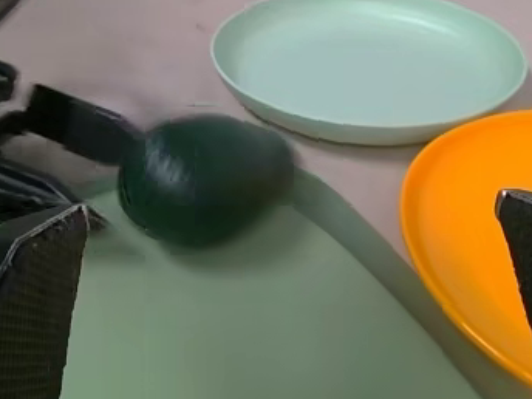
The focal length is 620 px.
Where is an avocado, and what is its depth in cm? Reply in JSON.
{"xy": [201, 177], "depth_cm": 25.0}
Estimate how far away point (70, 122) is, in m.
0.313
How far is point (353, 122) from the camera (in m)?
0.315
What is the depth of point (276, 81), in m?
0.394
